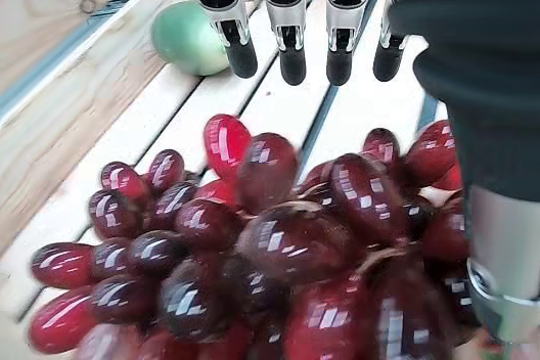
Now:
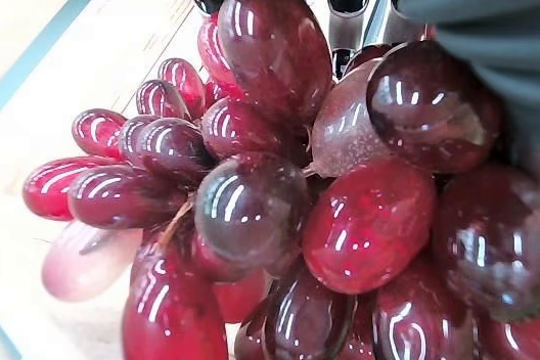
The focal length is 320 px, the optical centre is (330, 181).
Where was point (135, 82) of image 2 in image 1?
[90, 140]
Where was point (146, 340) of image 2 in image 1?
out of view
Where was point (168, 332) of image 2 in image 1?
out of view
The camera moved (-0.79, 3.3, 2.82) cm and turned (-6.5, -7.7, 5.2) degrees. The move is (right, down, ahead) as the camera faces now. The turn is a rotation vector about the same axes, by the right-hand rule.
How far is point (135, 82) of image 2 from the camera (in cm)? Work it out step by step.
Match in image 1: (90, 140)
Lens distortion: small
With the camera's turn undone = (90, 140) rotated by (6.5, 7.7, -5.2) degrees = (144, 126)
Shift in y = 126 − 82 = 44 px
Pixels from centre = 126 − 181 = -55 px
Depth = (focal length × move down − pixels from centre × move ahead) / shift = (320 × 3.3 − (-55) × 2.82) / 44 = (1056 − (-155.1)) / 44 = 1211.1 / 44 = 27.5 cm
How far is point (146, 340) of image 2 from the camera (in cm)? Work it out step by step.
Match in image 1: out of view, so can't triangulate
Estimated depth ≈ 6.9 cm
